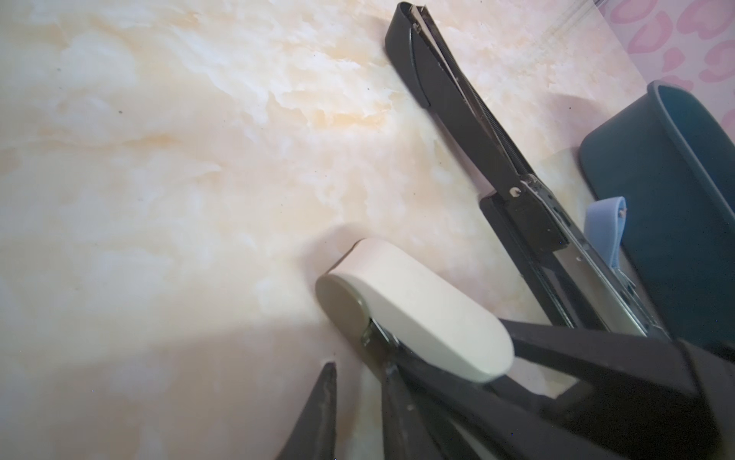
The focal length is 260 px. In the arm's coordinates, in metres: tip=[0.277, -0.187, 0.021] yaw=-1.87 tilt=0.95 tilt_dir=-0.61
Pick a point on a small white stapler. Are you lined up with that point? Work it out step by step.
Small white stapler: at (417, 310)
Where the gripper would land if lowered straight down: (340, 375)
Gap right in the picture ≈ 0.011 m
Gap up in the picture ≈ 0.020 m
Picture right, in the arm's axes = (cos(yaw), sin(yaw)) = (cos(-1.87), sin(-1.87)) = (-0.295, -0.956)
Picture up, in the arm's axes = (-sin(yaw), cos(yaw)) = (0.956, -0.295)
Move = gap right * picture right + gap up * picture up = 0.011 * (-0.295, -0.956) + 0.020 * (0.956, -0.295) = (0.016, -0.016) m
Goal = tip + move = (0.277, -0.187) + (0.016, -0.016) = (0.293, -0.203) m
Distance to move = sqrt(0.016^2 + (-0.016)^2) = 0.023 m
Lined up (within 0.02 m)? 0.023 >= 0.02, so no
